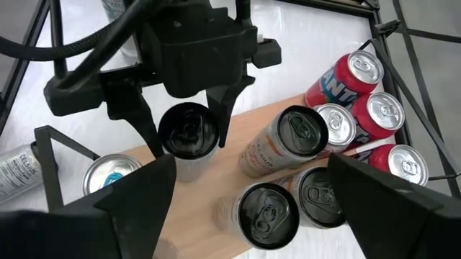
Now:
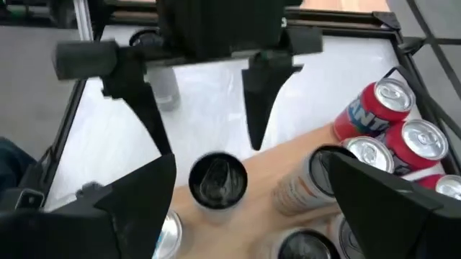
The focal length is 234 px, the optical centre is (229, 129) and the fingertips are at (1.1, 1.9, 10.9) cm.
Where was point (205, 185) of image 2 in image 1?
[176, 135]
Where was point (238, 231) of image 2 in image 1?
[205, 189]
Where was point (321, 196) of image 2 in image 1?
[287, 154]
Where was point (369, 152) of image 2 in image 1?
[336, 119]
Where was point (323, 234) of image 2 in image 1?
[283, 187]
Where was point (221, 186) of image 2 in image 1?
[193, 137]
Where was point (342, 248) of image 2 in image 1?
[300, 201]
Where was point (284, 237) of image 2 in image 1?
[246, 190]
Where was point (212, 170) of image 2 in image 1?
[184, 122]
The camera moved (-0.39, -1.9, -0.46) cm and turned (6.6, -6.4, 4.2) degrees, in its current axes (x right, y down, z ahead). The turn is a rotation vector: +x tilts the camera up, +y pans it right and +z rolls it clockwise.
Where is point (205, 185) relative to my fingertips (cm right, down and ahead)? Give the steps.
In image 1: (176, 135)
Lens distortion: small
Without the rotation = (176, 135) rotated by (-6.6, 6.4, -4.2) degrees = (204, 165)
Shift in y = 165 - 185 = -20 px
Pixels from centre = 165 - 129 = 36 px
Depth = (focal length * move down - pixels from centre * move ahead) / shift = (234 * (-1.9) - 36 * (-0.46)) / (-20) = (-444.6 - (-16.56)) / (-20) = -428.04 / (-20) = 21.4 cm
Right of the camera = (x - centre x) * depth / focal length = (205 - 229) * 21.4 / 234 = -2.2 cm
Down from the camera = (y - centre y) * depth / focal length = (185 - 129) * 21.4 / 234 = 5.1 cm
Offset = (right, down, depth) - fingertips = (-2.2, 5.1, 21.4) - (1.1, 1.9, 10.9) = (-3.3, 3.2, 10.5) cm
Between the fingers? no
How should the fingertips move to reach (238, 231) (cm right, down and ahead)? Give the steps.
In image 1: (205, 189)
Lens distortion: small
Without the rotation = (205, 189) rotated by (-6.6, 6.4, -4.2) degrees = (236, 219)
Shift in y = 219 - 231 = -12 px
Pixels from centre = 219 - 129 = 90 px
Depth = (focal length * move down - pixels from centre * move ahead) / shift = (234 * (-1.9) - 90 * (-0.46)) / (-12) = (-444.6 - (-41.4)) / (-12) = -403.2 / (-12) = 33.6 cm
Right of the camera: about 1.4 cm
Down from the camera: about 14.8 cm
Offset = (right, down, depth) - fingertips = (1.4, 14.8, 33.6) - (1.1, 1.9, 10.9) = (0.3, 12.9, 22.7) cm
Between the fingers? no
